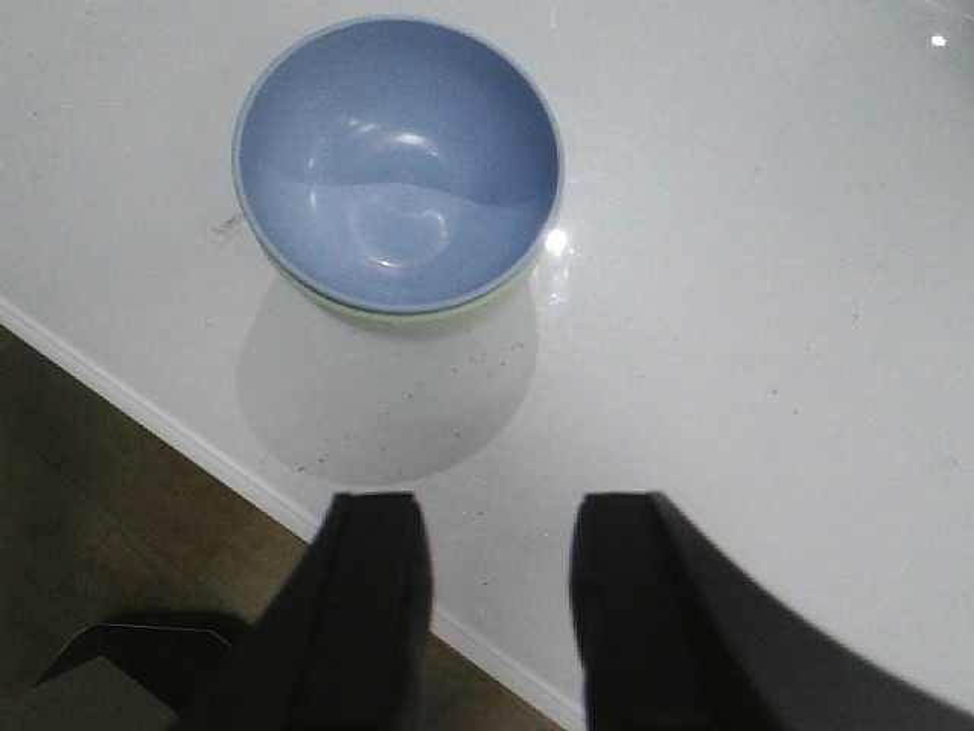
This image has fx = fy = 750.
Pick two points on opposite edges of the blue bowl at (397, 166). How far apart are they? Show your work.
Real size ≈ 13.4 cm
Edge pixels: (235, 166), (559, 166)
Apparent size = 559 - 235 = 324 px
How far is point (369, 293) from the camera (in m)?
0.342
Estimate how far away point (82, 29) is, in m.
0.435
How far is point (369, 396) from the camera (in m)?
0.346
